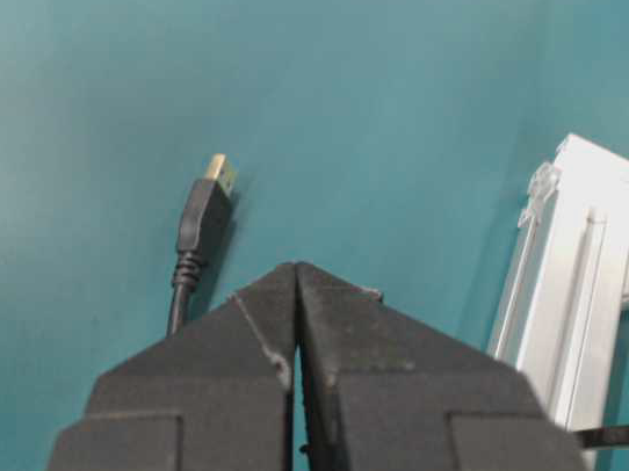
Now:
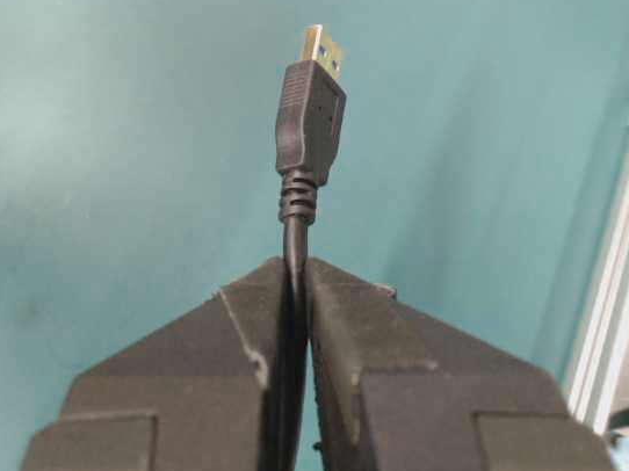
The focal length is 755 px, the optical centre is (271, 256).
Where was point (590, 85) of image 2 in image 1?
[482, 191]
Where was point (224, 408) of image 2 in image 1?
on the gripper
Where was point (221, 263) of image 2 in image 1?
[130, 320]
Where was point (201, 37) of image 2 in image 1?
[131, 118]
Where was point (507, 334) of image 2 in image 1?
hidden
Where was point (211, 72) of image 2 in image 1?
[138, 148]
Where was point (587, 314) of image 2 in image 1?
hidden
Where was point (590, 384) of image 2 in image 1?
hidden
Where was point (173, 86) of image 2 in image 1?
[100, 157]
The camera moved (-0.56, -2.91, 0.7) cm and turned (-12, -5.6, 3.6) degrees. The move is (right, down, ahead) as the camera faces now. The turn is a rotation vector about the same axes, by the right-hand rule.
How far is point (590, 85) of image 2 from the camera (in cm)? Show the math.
Same point in image 1: (482, 191)
Lens distortion: small
Without the rotation = (482, 191) rotated by (12, 5.6, -3.6) degrees = (566, 4)
Shift in y = 4 - 85 = -81 px
Pixels from centre = 4 - 256 = -252 px
Depth = (focal length · move down - pixels from centre · move ahead) / shift = (755 · (-2.91) - (-252) · 0.7) / (-81) = (-2197.05 - (-176.4)) / (-81) = -2020.65 / (-81) = 24.9 cm
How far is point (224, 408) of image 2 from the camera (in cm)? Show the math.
Same point in image 1: it moves with the camera, so can't triangulate
Depth ≈ 8.7 cm
